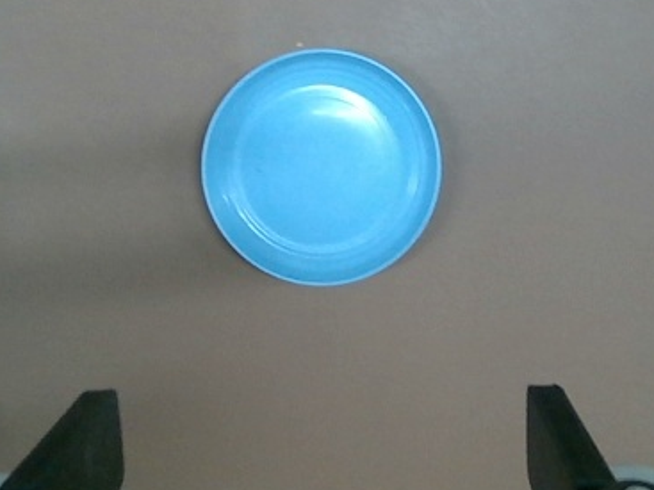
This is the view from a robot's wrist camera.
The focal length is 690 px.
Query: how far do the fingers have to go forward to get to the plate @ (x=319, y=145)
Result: Estimated 42.4 cm.
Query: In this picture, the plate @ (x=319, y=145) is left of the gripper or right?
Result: My answer: left.
